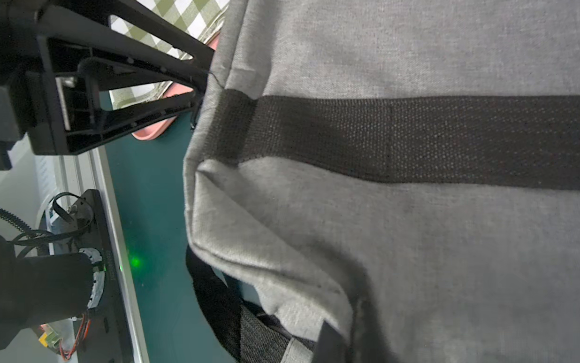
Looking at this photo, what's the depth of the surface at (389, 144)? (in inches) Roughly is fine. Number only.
5
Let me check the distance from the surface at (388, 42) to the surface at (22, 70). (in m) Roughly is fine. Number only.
0.15
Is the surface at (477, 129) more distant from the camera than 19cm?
no
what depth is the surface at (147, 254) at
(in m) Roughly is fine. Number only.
0.39
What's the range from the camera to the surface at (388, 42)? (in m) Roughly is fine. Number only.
0.13
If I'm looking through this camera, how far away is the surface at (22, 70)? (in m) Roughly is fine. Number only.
0.14
